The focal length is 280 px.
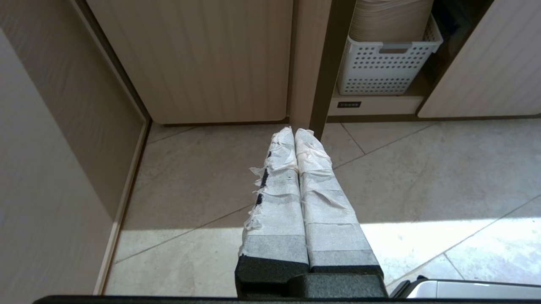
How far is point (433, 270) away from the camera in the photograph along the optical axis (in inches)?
26.76

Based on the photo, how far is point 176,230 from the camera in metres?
0.733

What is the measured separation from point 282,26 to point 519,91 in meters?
0.738

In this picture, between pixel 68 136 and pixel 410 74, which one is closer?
pixel 68 136

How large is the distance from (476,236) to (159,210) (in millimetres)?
863

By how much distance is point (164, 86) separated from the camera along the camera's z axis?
738mm

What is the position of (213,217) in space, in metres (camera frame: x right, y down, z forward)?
(-0.157, 0.173, 0.753)

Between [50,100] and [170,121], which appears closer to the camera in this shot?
[50,100]

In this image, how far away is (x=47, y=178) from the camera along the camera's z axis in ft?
1.619

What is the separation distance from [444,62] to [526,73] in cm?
22.8

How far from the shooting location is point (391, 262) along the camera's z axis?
2.268 ft

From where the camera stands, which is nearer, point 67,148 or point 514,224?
point 67,148

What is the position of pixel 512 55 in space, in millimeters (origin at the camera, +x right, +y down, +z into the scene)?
(609, -251, 684)

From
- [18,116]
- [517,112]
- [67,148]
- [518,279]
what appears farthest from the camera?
[517,112]

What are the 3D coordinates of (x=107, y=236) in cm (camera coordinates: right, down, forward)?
(-40.8, 20.4, 68.0)

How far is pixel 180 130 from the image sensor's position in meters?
0.926

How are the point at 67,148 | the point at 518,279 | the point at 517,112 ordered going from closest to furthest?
the point at 67,148, the point at 518,279, the point at 517,112

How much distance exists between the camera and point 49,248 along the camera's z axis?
495mm

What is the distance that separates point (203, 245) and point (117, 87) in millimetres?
481

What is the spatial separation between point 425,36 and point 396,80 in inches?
5.61

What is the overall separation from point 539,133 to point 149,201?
1265 millimetres

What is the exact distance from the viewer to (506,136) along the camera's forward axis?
901 millimetres

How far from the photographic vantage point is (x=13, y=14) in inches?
17.00
